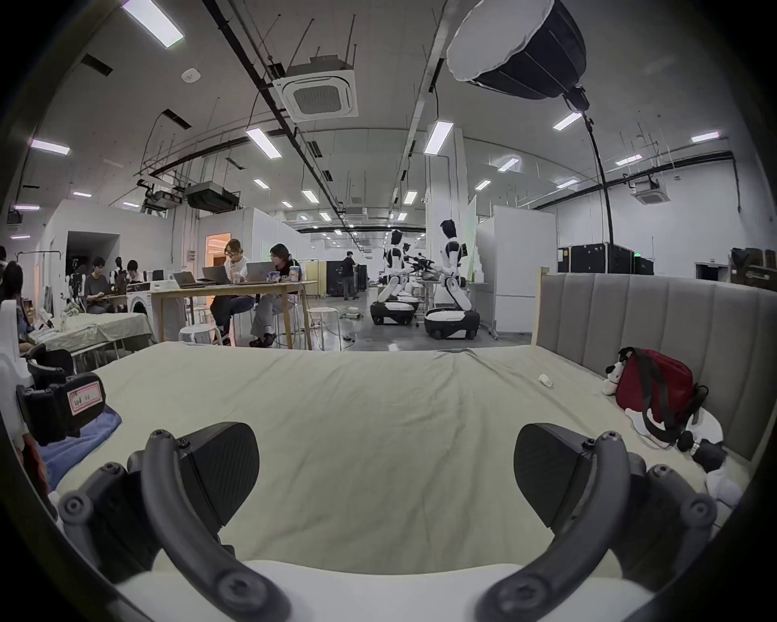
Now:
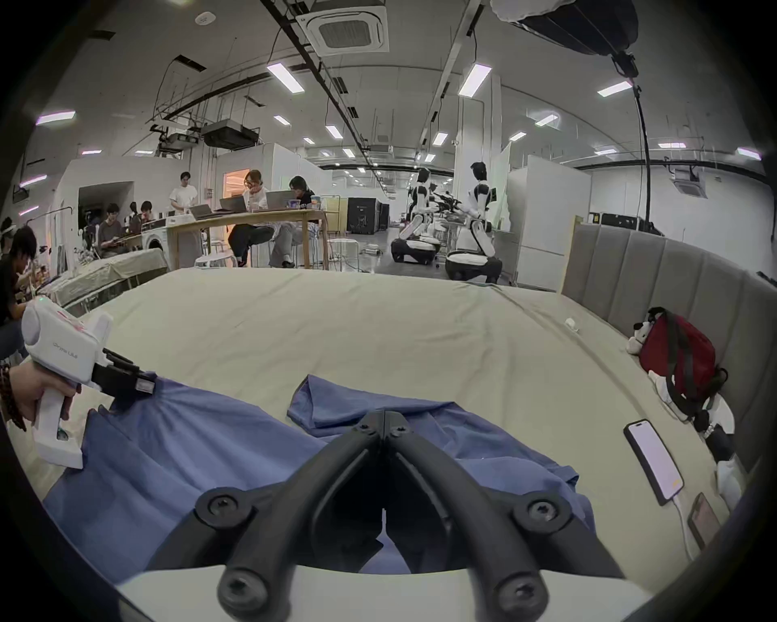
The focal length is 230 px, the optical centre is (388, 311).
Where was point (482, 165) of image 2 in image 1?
[451, 223]
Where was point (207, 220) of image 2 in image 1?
[190, 290]
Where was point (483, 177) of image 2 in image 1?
[453, 234]
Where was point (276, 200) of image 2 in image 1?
[256, 271]
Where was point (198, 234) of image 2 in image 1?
[182, 300]
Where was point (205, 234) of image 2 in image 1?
[188, 299]
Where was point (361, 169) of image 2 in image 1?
[337, 231]
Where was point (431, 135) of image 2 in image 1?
[401, 194]
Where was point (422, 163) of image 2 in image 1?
[395, 222]
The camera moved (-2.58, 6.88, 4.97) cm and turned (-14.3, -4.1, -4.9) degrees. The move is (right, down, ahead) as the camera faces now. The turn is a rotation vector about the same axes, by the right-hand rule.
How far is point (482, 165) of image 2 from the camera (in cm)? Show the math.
Same point in image 1: (451, 223)
Lens distortion: too large to triangulate
Depth by eye ≈ 229.2 cm
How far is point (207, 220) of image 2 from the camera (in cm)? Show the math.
Same point in image 1: (190, 290)
Lens distortion: too large to triangulate
Depth by eye ≈ 147.4 cm
